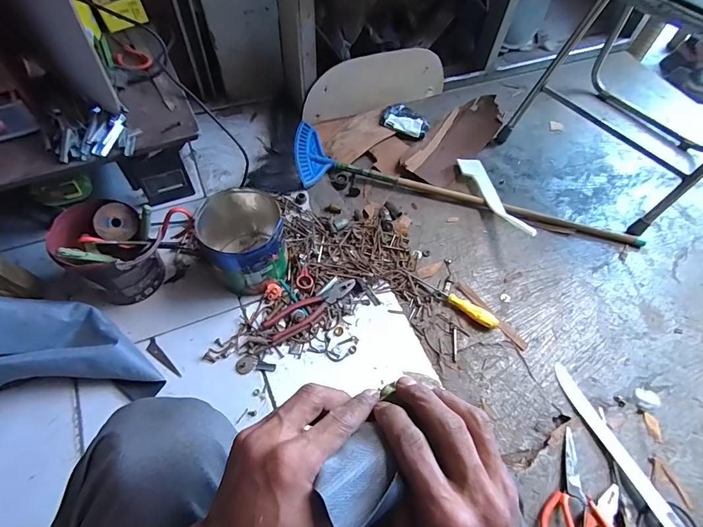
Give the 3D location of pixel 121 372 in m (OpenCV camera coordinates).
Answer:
(-0.384, 0.182, 0.649)

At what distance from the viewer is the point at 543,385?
728mm

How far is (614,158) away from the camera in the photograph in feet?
3.46

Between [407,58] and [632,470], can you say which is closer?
[632,470]

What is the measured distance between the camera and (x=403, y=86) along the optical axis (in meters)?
1.09

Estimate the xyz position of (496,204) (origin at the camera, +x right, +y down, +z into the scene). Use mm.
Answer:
(334, -136, 899)

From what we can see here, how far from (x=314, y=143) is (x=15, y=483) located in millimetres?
861

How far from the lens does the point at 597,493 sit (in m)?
0.63

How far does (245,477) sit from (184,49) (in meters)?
1.02

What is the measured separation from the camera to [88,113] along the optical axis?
656mm

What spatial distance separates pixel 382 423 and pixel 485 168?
89.1 cm

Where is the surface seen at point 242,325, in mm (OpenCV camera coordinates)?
(-206, 117, 736)

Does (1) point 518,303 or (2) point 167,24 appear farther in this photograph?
(2) point 167,24

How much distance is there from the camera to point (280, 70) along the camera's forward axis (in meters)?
1.05

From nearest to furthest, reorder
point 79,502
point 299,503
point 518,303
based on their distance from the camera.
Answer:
point 299,503
point 79,502
point 518,303

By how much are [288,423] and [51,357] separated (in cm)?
56.6

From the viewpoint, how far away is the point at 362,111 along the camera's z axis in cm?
107.9

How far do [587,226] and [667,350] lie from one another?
0.998 ft

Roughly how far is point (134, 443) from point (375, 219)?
67.9 centimetres

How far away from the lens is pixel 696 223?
94.8cm

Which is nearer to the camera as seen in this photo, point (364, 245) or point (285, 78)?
point (364, 245)

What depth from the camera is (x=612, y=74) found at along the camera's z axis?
127.4 cm

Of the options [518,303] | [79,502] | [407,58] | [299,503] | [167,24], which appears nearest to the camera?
[299,503]
